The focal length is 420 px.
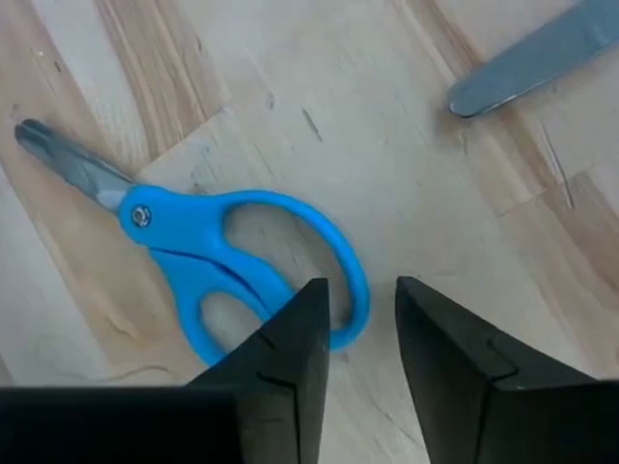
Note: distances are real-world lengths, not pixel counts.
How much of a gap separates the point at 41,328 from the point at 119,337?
0.04 metres

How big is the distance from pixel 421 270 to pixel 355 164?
3.3 cm

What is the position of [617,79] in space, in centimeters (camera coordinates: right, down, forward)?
(7.0, -3.5, 9.1)

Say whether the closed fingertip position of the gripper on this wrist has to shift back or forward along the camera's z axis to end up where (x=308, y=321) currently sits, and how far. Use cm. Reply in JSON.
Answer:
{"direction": "back", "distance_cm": 2.9}

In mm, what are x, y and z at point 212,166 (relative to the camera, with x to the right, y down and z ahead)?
(-29, -19, 125)

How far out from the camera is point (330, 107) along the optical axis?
112 millimetres

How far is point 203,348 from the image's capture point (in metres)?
0.13

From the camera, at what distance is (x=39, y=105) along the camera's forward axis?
0.14 meters

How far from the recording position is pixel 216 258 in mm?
123

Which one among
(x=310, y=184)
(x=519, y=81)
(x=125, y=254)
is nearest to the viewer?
(x=519, y=81)

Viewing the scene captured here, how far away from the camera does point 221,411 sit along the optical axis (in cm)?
3.4

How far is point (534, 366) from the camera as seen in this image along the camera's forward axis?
6.0 cm

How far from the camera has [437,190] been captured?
0.349 feet

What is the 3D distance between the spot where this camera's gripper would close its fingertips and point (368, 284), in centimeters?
0.9

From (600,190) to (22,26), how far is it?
0.584 ft

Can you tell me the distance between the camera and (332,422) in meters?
0.12

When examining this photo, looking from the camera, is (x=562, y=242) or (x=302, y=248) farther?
(x=302, y=248)

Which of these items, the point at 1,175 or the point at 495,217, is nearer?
the point at 495,217

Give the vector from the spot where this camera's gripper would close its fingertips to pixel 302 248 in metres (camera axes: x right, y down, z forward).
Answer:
(-0.018, -0.014, 0.012)

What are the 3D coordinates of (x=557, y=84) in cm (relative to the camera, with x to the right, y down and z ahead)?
(5.8, -3.5, 9.5)

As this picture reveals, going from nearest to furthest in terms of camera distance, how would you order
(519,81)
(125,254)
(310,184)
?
(519,81)
(310,184)
(125,254)

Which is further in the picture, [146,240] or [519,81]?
[146,240]

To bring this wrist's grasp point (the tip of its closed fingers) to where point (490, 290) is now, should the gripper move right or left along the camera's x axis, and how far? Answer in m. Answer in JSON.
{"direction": "right", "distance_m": 0.031}

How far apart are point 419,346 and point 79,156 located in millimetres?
116

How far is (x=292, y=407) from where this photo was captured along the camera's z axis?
55 millimetres

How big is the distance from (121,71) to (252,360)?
107 millimetres

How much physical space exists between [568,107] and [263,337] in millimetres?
86
